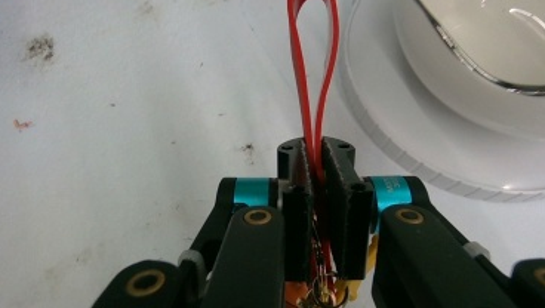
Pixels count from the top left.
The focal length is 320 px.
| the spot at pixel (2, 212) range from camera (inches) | 6.9 |
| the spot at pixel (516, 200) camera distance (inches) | 6.4 |
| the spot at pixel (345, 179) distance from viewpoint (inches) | 3.3 |
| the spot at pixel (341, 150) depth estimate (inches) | 4.0 |
